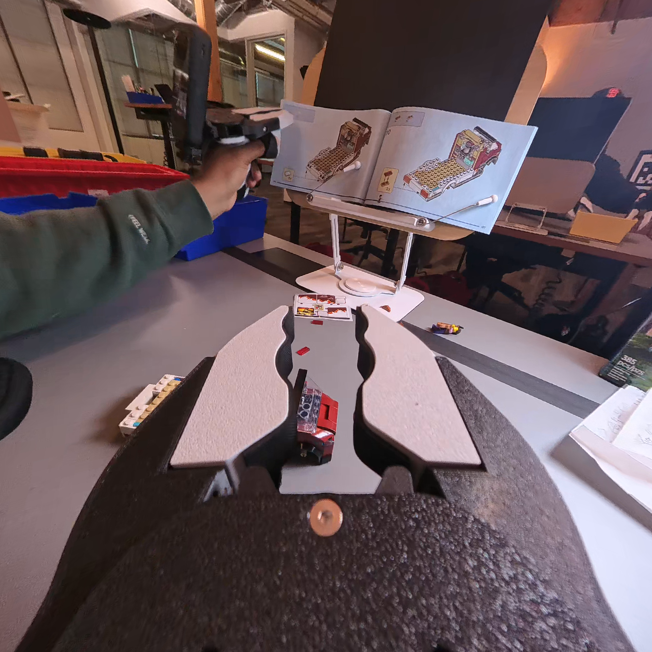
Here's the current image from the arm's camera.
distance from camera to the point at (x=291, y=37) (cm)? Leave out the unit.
394.0

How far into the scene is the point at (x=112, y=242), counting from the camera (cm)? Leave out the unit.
31.3

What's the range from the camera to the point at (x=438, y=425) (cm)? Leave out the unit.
7.1

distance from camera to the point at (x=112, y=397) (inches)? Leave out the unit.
10.7

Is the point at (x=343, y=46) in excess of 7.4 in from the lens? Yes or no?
yes

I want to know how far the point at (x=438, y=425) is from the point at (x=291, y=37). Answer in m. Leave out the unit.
5.718

